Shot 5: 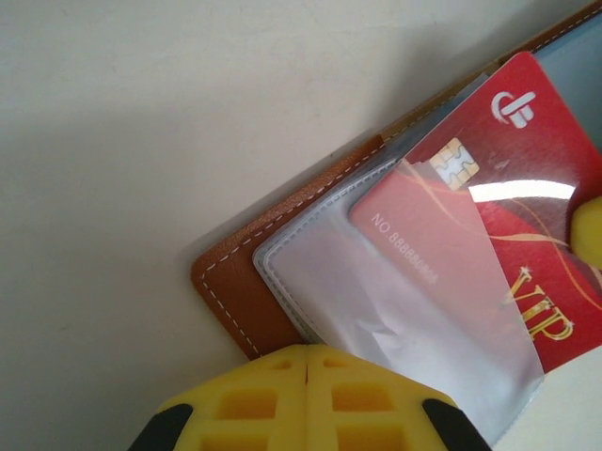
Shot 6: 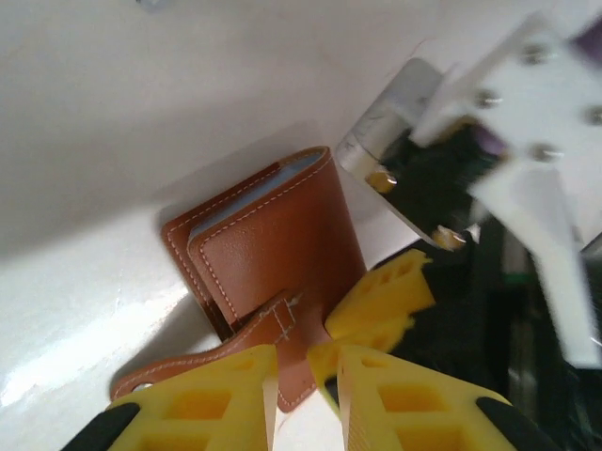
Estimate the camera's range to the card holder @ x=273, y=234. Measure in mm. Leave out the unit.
146
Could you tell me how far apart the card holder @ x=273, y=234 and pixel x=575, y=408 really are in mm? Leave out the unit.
105
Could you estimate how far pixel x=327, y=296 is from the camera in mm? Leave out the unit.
171
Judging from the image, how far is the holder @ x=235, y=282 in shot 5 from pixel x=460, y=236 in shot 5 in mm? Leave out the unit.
54
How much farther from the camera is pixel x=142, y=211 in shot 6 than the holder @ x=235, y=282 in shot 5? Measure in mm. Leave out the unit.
57
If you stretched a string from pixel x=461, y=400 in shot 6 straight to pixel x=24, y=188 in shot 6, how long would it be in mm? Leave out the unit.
133
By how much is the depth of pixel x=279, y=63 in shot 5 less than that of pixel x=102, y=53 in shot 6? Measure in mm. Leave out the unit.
41
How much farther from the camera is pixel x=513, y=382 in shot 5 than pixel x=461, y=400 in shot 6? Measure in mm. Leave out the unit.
39
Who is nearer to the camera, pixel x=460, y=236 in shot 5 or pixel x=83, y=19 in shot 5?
pixel x=83, y=19 in shot 5
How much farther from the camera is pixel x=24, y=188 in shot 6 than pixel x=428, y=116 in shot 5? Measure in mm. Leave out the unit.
22
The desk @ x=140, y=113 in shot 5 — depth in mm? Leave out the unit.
68
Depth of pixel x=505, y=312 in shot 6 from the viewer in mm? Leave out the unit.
108
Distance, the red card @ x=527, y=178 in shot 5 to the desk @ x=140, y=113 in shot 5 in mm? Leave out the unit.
86
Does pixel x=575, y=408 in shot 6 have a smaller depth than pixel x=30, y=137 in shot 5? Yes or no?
no
